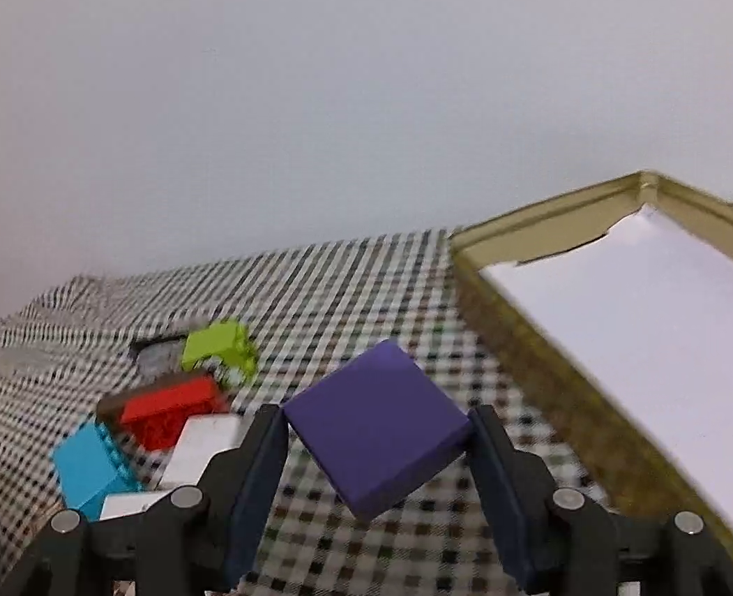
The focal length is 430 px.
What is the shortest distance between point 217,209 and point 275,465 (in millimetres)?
380

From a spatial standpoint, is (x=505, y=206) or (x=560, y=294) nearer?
(x=560, y=294)

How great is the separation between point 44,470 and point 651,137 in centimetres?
55.6

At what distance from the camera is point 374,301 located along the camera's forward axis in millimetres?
308

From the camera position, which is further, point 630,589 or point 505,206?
point 505,206

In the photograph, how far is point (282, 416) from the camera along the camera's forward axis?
0.358 feet

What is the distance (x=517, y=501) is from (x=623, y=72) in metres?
0.350

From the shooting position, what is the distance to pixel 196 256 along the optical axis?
466 millimetres

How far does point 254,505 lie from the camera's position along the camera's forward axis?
3.13 inches

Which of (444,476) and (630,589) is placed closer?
(630,589)

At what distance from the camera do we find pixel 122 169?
1.388 ft

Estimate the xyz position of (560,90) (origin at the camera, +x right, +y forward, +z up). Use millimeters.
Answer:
(157, 295, 170)

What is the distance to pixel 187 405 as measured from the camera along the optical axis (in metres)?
0.217

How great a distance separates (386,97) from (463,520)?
31.3 cm

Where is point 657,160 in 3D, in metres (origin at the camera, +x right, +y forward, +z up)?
(0.259, 0.305, 0.124)

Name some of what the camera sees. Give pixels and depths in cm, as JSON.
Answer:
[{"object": "gold-rimmed tray", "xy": [515, 339], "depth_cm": 19.4}, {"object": "purple box", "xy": [379, 430], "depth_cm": 10.5}]

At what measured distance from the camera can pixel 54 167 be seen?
17.32 inches

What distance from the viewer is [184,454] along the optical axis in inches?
7.77
